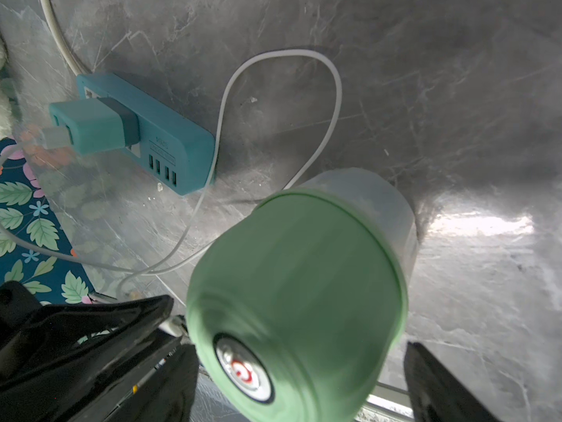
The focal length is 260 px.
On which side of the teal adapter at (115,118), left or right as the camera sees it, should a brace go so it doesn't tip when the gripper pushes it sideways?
left
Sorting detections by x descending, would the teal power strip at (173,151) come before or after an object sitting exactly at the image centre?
after
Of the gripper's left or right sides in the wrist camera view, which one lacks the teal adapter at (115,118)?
right
